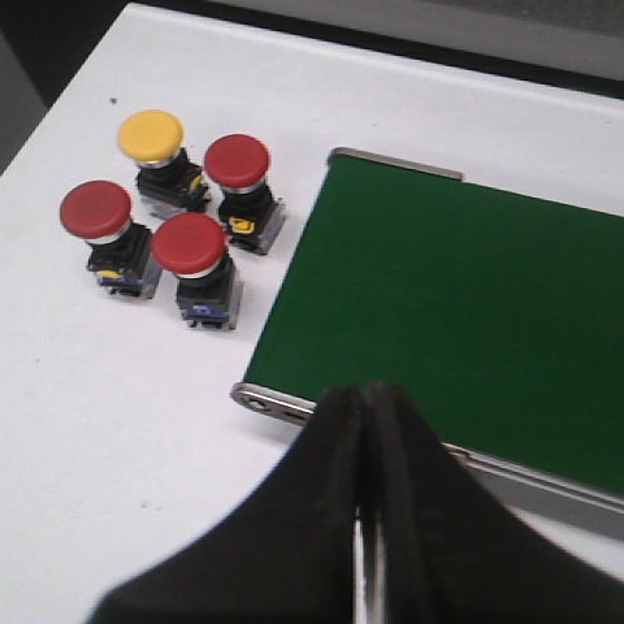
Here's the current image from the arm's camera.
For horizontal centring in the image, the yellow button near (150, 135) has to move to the right.
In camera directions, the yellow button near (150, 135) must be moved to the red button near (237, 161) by 2 inches to the right, 1 inch down and 0 inches back.
